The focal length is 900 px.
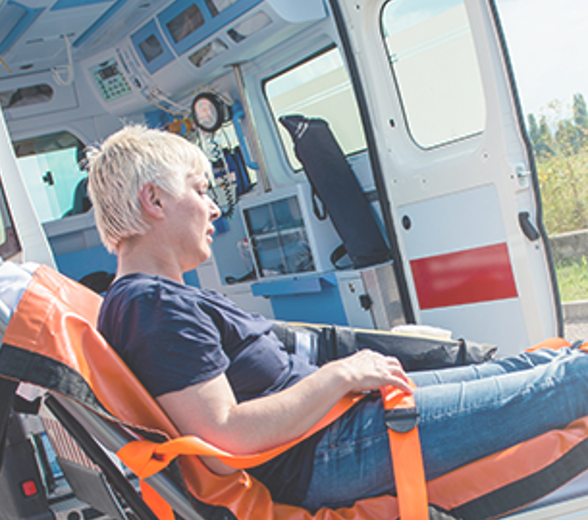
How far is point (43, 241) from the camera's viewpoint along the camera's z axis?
3.12 meters

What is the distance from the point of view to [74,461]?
267cm

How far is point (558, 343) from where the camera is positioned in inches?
99.8

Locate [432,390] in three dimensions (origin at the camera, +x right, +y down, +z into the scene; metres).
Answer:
(0.32, 0.31, 2.15)

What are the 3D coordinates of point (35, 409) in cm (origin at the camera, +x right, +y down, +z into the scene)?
(-62, 36, 211)

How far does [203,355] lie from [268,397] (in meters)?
0.17

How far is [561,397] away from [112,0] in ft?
15.3

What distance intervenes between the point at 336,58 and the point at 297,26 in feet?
1.08

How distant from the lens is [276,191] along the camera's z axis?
615 centimetres

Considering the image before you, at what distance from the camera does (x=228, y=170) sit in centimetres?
698

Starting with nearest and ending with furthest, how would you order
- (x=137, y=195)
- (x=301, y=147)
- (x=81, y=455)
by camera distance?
(x=137, y=195), (x=81, y=455), (x=301, y=147)

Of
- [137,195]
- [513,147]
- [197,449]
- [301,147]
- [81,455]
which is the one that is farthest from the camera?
[301,147]

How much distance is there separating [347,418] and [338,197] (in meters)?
3.34

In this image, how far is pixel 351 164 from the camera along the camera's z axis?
5.62 meters

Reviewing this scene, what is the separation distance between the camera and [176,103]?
289 inches

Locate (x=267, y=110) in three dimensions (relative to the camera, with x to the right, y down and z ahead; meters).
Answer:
(-0.20, -1.10, 6.55)

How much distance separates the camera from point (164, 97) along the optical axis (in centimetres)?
724

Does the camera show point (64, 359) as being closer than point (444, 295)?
Yes

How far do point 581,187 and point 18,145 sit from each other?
21.5 feet

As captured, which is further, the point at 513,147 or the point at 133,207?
the point at 513,147

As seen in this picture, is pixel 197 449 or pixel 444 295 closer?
pixel 197 449

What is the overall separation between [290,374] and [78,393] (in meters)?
0.59

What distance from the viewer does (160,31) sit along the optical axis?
258 inches
